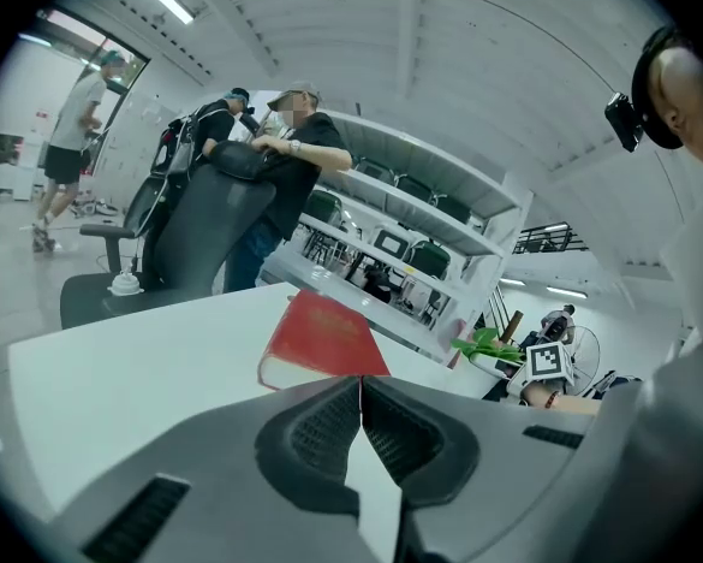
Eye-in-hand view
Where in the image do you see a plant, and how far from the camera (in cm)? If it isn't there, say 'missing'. (487,344), 34 centimetres
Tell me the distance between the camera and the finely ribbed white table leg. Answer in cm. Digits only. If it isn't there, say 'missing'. missing
